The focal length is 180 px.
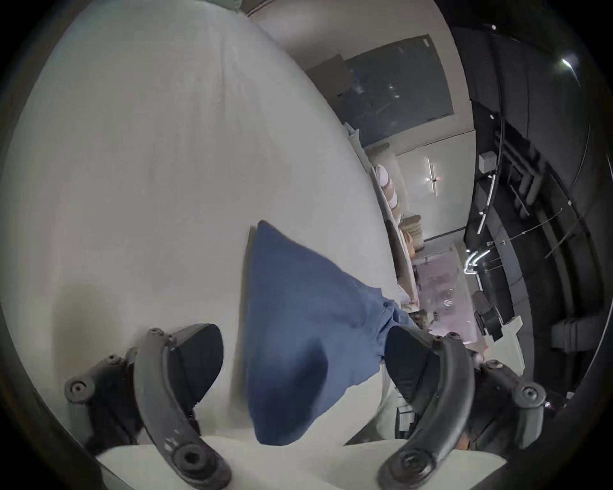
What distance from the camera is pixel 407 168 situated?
3002 mm

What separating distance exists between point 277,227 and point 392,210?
11.533 feet

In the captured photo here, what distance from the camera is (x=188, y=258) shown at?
10.3cm

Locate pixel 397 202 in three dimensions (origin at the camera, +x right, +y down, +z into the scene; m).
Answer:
(1.742, -0.827, 3.193)

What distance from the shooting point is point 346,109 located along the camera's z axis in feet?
7.203

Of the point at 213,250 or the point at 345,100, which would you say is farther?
the point at 345,100

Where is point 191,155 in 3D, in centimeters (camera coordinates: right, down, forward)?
(-9.5, -7.3, 11.7)

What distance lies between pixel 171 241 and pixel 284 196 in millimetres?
148

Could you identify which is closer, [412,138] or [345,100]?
[345,100]

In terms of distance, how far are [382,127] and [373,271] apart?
2937 mm

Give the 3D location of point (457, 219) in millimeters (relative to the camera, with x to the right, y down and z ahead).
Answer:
(4497, -760, 4198)

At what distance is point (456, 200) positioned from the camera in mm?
3579

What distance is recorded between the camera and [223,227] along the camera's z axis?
0.439ft

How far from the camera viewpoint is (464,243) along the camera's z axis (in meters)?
5.105

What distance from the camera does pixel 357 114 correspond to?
2.252m

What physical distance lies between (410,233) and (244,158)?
537.8 cm

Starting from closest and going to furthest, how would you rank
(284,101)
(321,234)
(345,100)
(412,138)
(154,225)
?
(154,225) → (321,234) → (284,101) → (345,100) → (412,138)

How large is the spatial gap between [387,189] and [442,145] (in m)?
1.518

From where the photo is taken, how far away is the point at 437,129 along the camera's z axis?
2198 millimetres

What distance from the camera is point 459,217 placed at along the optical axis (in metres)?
4.112

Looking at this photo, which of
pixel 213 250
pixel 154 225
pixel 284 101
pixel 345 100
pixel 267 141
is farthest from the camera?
pixel 345 100

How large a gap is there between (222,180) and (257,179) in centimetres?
4.7

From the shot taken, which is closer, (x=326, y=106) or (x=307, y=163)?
(x=307, y=163)
